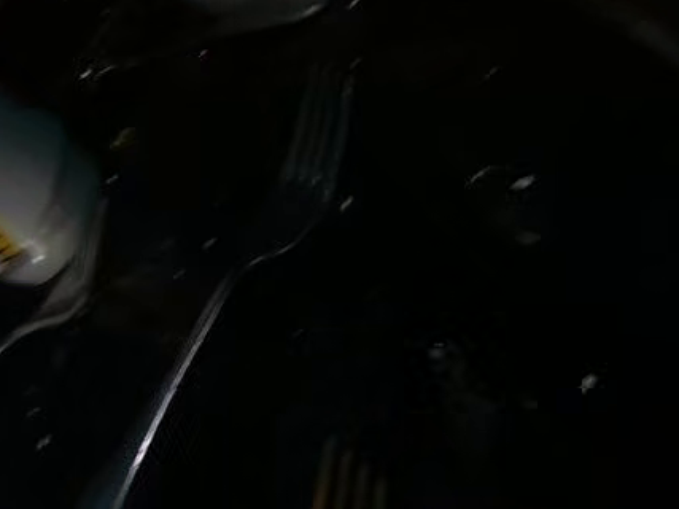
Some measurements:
the spot at (323, 81) z distance from camera (centimeters):
21.0
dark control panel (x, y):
Not visible.
